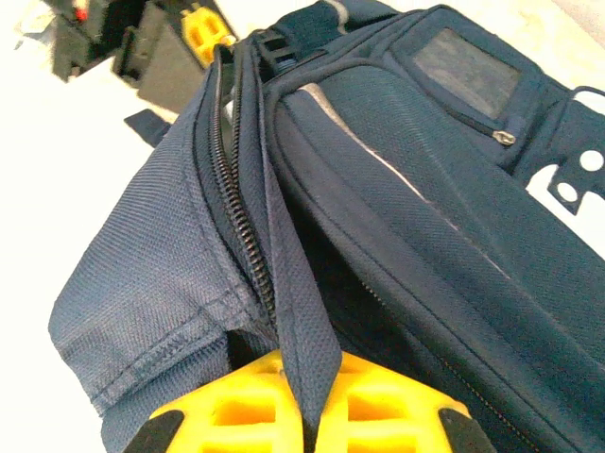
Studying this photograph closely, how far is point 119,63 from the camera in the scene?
0.723 feet

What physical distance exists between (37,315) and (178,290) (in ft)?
0.743

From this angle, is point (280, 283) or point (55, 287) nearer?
point (280, 283)

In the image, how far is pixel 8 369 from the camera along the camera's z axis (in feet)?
0.765

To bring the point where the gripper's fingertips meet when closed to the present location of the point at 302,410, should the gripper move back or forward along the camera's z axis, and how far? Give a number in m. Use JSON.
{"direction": "back", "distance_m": 0.027}

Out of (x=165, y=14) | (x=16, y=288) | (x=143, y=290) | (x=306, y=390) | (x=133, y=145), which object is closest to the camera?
(x=306, y=390)

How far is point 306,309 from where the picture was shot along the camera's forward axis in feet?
0.241

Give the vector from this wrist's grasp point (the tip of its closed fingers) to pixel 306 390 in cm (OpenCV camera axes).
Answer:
(0.0, -0.7, -2.7)

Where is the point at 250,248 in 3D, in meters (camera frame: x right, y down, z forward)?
(-0.012, 0.004, 0.084)

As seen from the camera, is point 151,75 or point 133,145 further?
point 133,145

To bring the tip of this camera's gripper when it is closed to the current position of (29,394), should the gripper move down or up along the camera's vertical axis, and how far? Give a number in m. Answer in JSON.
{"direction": "down", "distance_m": 0.067}

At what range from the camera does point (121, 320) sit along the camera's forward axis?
0.295 ft

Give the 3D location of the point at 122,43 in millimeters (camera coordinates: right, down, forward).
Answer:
(-102, -106, 209)

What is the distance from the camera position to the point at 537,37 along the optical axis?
1.451 ft

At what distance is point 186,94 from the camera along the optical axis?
21.6 cm

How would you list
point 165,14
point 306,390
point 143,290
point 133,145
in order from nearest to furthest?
point 306,390
point 143,290
point 165,14
point 133,145

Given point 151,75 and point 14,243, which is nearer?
point 151,75

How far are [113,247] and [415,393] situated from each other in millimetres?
77

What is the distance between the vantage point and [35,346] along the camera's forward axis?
241 mm

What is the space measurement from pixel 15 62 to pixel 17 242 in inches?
7.50

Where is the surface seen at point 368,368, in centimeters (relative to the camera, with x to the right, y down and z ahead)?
(1.4, 3.0, 8.0)

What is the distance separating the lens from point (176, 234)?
3.46 inches

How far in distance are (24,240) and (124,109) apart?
0.455ft

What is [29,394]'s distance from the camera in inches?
9.00

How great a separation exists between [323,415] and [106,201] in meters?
0.284

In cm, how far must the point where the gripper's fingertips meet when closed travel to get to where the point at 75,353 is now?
5.9

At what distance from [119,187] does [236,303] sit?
26.0 cm
